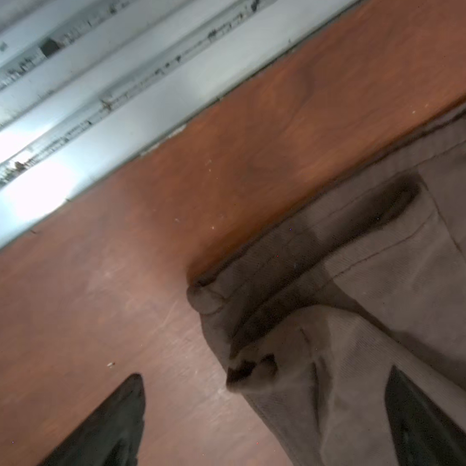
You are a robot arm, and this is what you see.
If a waterline drawn on the image rose steadily from its bottom edge, which of the bunched hem at column 253, row 367 or the aluminium rail at column 44, row 135 would it reach first?
(A) the aluminium rail (B) the bunched hem
B
If I stand where the camera is, which way do I move my hand to go from the bunched hem at column 253, row 367 to the aluminium rail at column 44, row 135, right or left?
(A) right (B) left
B
Seen from the reverse side of a transparent slide of this photo, which side of the aluminium rail at column 44, row 135 is the bunched hem at column 253, row 367 on: right or left?
(A) right (B) left
B
